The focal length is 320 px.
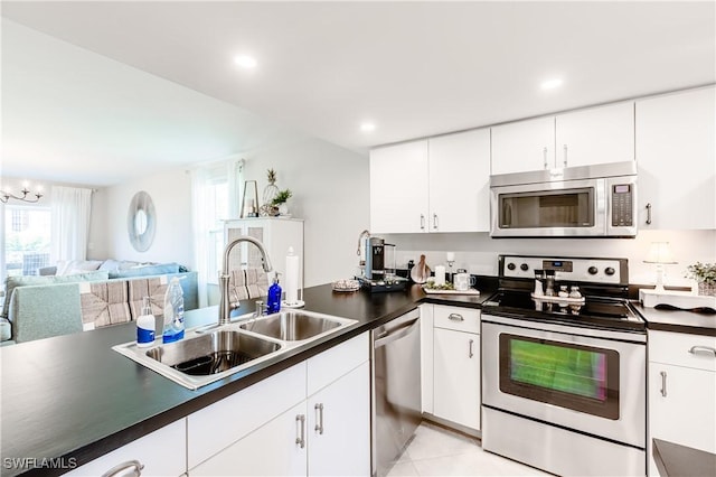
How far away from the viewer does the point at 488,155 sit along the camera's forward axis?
229 centimetres

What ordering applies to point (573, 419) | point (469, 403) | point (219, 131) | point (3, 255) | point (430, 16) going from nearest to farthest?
point (430, 16)
point (573, 419)
point (469, 403)
point (219, 131)
point (3, 255)

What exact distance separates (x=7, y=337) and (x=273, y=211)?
2.39 meters

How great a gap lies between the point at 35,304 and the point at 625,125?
440 centimetres

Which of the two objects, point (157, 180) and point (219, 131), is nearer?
point (219, 131)

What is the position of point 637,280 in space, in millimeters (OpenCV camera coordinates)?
(1820, 274, 2055)

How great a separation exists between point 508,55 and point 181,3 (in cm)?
137

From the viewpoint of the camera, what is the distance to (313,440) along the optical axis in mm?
1243

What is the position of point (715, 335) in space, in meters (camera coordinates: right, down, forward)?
(1.58, 0.43, 1.39)

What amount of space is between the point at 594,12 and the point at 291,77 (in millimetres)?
1343

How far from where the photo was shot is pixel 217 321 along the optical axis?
1510mm

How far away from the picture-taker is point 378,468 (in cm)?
164

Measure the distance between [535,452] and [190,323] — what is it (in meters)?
1.99

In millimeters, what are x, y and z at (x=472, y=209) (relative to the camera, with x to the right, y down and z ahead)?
(857, -213, 2355)

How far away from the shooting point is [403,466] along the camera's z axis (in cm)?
185

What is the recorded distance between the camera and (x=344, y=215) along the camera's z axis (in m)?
3.42

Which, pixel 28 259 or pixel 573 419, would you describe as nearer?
pixel 573 419

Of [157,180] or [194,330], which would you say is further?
[157,180]

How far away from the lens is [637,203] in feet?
5.97

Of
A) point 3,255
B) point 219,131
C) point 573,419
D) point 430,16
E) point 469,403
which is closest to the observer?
point 430,16

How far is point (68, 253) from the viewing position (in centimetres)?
627

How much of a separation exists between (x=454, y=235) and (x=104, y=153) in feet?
15.7

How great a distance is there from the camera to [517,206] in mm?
2148
